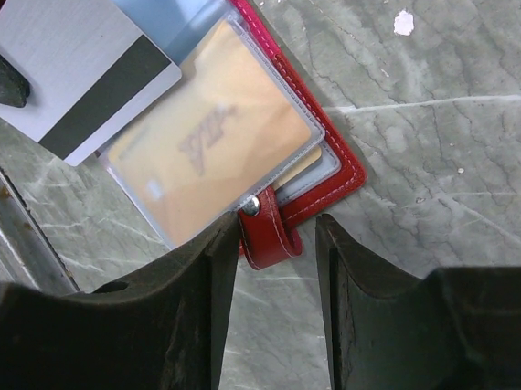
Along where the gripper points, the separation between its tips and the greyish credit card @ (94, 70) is 0.033m.
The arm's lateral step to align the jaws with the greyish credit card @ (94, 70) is 0.071m left.
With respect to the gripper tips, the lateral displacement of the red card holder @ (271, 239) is 0.005m left.
